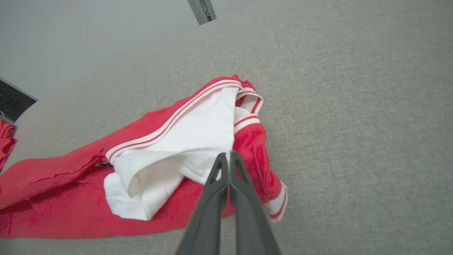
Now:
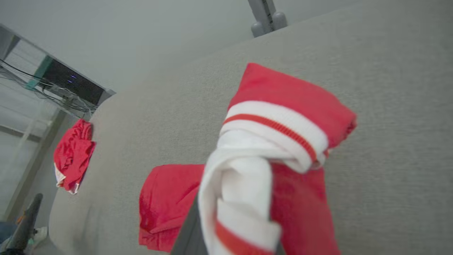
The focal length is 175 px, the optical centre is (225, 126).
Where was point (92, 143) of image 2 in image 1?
[12, 140]
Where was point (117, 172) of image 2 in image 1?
hidden
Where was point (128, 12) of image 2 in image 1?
[65, 9]
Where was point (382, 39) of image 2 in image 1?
[289, 3]
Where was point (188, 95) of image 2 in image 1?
[126, 69]
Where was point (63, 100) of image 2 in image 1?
out of view
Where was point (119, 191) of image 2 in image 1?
hidden
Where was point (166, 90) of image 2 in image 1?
[103, 71]
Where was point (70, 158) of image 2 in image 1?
out of view
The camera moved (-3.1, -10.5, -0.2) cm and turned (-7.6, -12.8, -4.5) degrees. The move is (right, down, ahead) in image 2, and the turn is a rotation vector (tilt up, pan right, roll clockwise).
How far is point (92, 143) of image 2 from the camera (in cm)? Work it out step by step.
Match in image 1: (12, 140)
Lens distortion: too large to triangulate
Estimated depth: about 48.1 cm
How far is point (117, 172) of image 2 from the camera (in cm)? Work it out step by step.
Match in image 1: hidden, so can't triangulate
Estimated depth: about 35.7 cm
